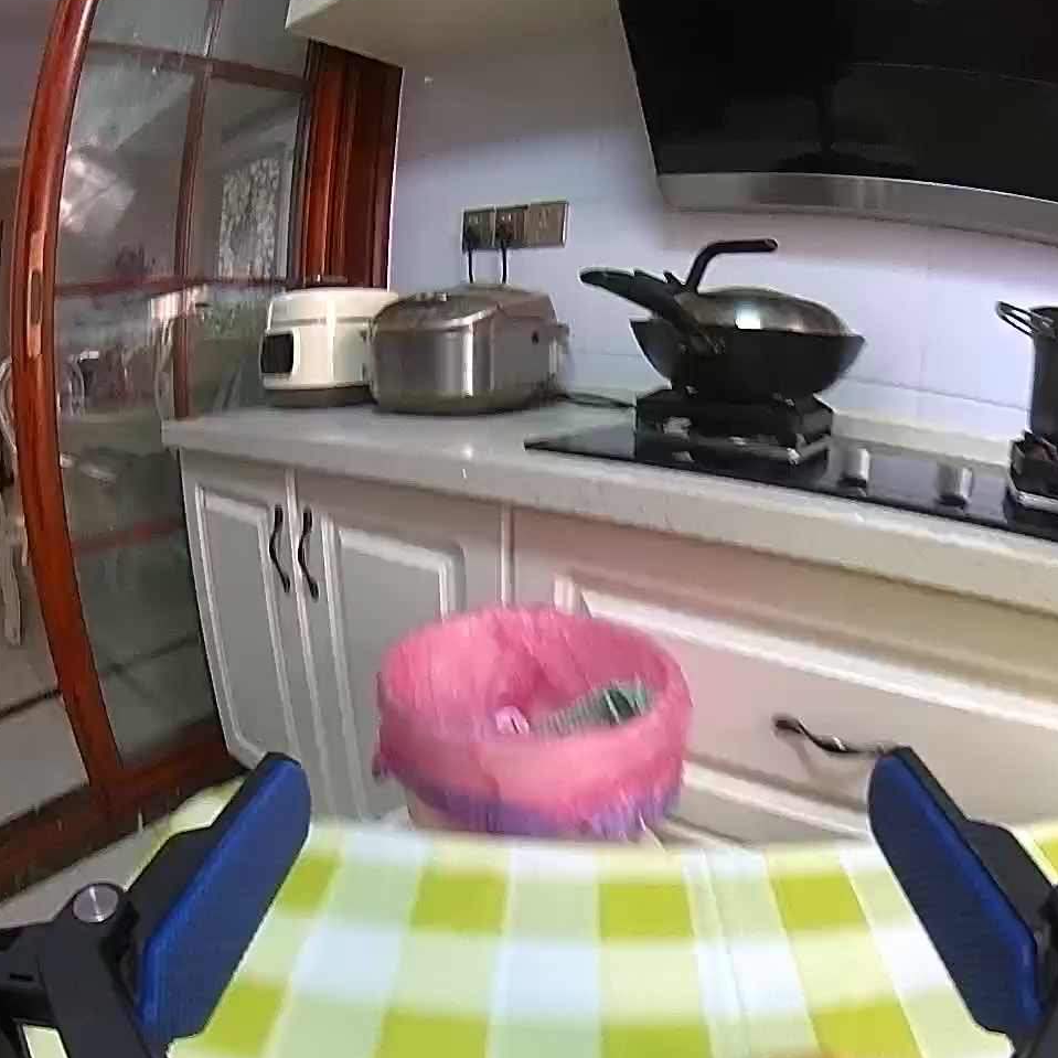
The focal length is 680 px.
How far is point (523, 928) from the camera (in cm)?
36.5
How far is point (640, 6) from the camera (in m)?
0.750
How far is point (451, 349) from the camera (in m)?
0.991
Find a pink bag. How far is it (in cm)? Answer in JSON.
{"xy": [534, 661], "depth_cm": 65.3}
